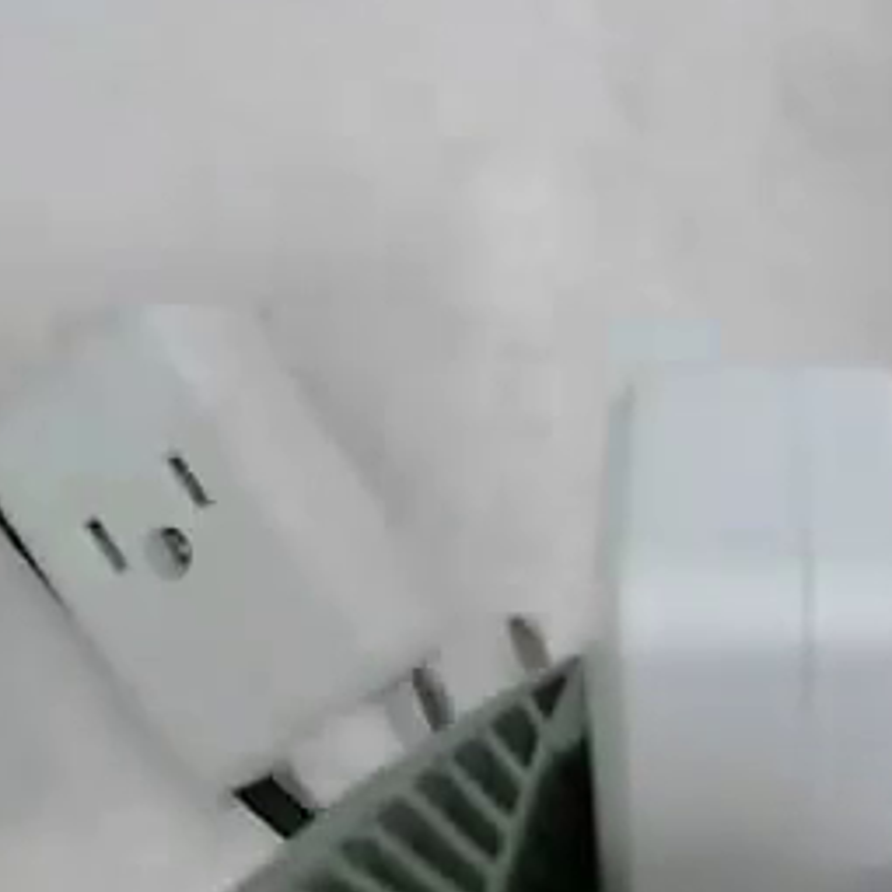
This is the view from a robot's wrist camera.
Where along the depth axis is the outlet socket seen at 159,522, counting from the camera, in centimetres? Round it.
17
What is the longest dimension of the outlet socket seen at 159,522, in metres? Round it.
0.05
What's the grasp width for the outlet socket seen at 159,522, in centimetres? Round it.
3
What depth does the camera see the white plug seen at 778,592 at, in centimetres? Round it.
10
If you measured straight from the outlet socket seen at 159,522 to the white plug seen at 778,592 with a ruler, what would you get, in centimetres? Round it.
9
